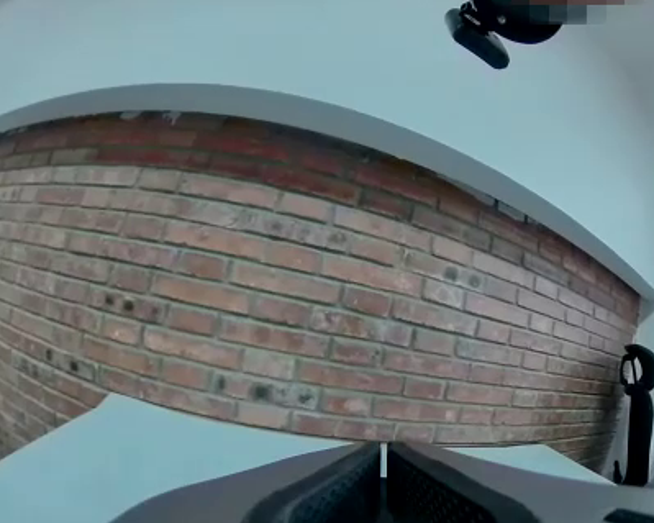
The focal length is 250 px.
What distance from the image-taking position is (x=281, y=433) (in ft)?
1.47

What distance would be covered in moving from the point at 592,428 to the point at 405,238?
1.07 metres

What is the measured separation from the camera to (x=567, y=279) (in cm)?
57.1

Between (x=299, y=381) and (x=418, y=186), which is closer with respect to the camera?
(x=299, y=381)

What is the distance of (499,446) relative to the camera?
1.484 feet

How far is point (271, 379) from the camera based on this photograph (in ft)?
1.57

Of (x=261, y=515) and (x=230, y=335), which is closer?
(x=261, y=515)

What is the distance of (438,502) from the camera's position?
5.0 centimetres

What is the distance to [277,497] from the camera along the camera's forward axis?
53mm

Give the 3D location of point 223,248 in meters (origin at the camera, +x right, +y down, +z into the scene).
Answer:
(-0.216, -0.032, 0.529)

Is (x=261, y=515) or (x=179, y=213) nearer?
(x=261, y=515)

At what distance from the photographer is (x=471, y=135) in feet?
1.53

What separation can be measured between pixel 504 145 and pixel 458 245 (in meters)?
0.26

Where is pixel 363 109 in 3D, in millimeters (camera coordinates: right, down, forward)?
(57, -293, 455)

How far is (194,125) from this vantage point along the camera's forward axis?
0.58 metres

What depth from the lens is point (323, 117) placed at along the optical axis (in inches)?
19.44

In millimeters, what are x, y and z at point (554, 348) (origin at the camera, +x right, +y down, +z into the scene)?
(691, 235, 522)

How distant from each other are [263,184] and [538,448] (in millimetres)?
1030

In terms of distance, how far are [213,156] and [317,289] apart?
15.26 inches

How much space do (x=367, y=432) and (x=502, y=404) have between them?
390 millimetres

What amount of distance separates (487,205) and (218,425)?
2.758 feet
